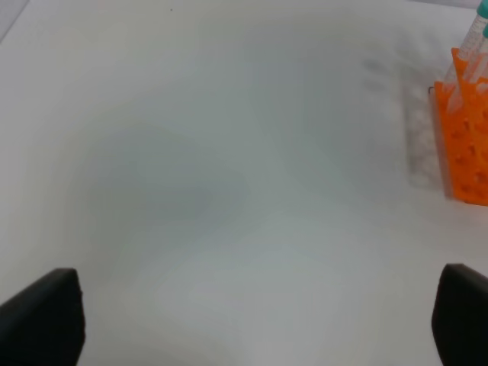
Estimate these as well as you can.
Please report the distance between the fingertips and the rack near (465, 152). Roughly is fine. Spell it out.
forty-two centimetres
